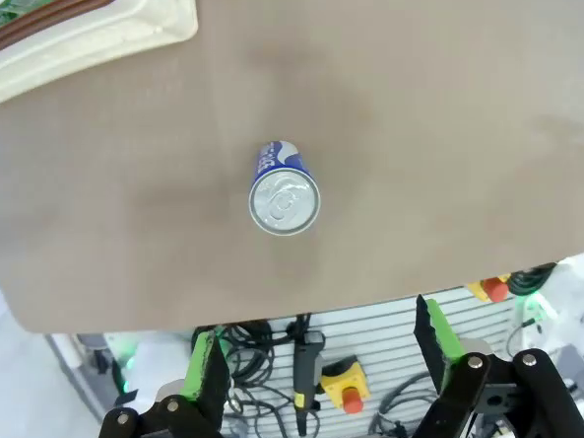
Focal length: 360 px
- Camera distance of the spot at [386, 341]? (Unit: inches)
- 25.8 in
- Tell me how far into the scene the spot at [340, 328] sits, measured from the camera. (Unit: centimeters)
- 63.6 cm
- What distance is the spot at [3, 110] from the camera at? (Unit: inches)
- 12.8 in
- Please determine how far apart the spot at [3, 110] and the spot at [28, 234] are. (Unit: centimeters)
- 16.5 cm
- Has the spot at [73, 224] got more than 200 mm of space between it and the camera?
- Yes
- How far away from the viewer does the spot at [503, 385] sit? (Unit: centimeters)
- 8.1 cm
